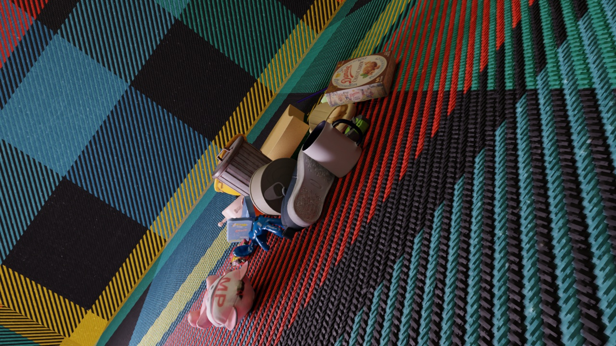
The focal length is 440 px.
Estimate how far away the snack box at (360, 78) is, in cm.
105.3
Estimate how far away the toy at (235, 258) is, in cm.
114.3
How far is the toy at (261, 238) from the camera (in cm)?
103.7
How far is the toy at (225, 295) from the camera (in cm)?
93.2
